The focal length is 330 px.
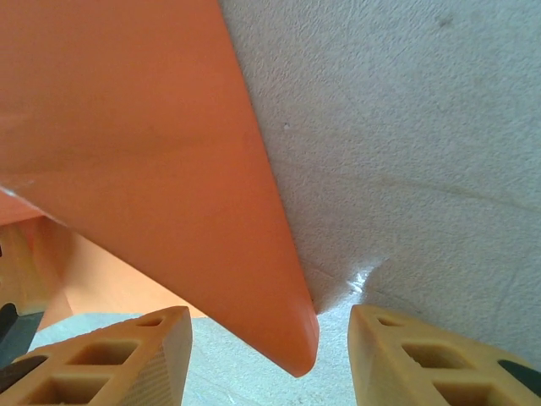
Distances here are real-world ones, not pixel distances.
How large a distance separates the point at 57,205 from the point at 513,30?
8.3cm

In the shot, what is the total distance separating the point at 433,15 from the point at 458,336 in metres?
0.068

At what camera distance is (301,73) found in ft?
0.277

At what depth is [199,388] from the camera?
0.149 m

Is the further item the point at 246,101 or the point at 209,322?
the point at 209,322

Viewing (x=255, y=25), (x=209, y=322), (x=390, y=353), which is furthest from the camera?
(x=209, y=322)

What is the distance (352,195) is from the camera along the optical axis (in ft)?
0.286

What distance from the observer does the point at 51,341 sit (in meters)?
0.218

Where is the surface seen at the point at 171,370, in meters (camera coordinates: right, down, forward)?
(-0.023, 0.040, 0.078)

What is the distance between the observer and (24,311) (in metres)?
0.122

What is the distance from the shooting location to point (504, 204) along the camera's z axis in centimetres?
7.1

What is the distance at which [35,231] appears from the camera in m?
0.154

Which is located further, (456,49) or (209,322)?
(209,322)

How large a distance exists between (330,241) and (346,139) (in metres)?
0.029

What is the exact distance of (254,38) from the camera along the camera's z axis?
88 mm

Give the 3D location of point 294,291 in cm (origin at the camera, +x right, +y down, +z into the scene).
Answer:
(0.7, 2.5, 9.1)

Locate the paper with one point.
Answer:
[169, 152]

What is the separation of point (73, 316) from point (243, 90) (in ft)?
0.572
